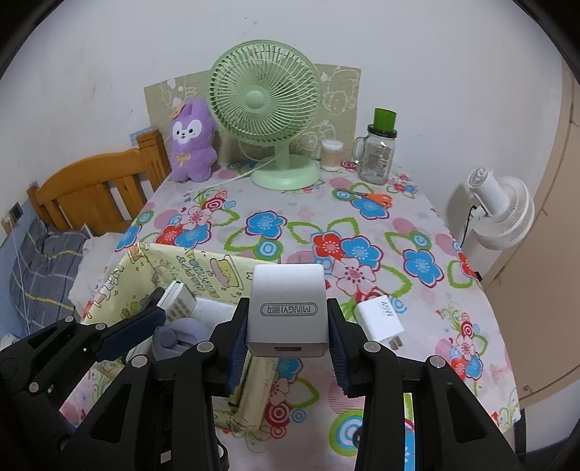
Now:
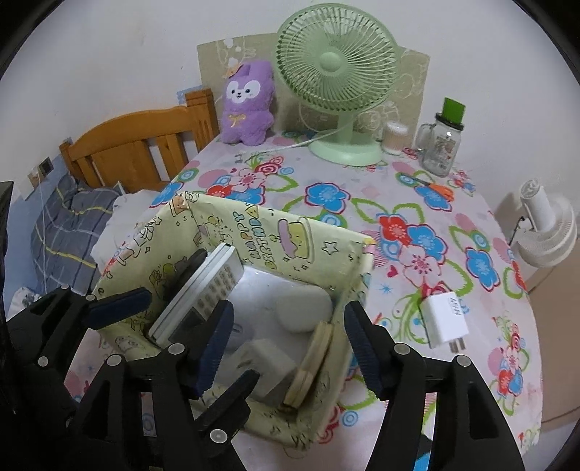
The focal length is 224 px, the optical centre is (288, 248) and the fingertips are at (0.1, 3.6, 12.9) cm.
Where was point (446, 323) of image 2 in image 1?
[377, 326]
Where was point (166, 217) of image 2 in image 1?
[127, 265]
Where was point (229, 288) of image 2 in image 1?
[185, 317]
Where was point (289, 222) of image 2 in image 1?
[218, 260]
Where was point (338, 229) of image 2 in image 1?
[256, 261]
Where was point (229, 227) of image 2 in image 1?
[176, 267]
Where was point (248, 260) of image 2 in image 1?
[197, 292]
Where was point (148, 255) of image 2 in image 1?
[117, 297]
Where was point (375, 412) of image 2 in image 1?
[320, 410]
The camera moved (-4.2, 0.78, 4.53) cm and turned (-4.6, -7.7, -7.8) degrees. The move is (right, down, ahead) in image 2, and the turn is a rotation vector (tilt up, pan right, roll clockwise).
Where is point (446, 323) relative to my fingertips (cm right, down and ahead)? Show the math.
In image 1: (377, 326)
Lens distortion: too large to triangulate
Depth by eye: about 18.1 cm
Right of the camera: about 16.5 cm
Down from the camera: about 7.9 cm
From the fingertips = (right, down, depth) - fingertips = (16.5, 7.9, 18.1) - (0.1, 3.6, 12.9) = (16.4, 4.3, 5.2) cm
Would the fingertips close on that exact spot? no
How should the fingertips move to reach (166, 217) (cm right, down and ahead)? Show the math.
In image 1: (127, 265)
Lens distortion: too large to triangulate
Depth by eye: about 19.5 cm
Right of the camera: about -11.9 cm
Down from the camera: about -3.0 cm
From the fingertips = (right, down, depth) - fingertips = (-11.9, -3.0, 19.5) - (0.1, 3.6, 12.9) = (-12.0, -6.6, 6.6) cm
Would the fingertips close on that exact spot? no
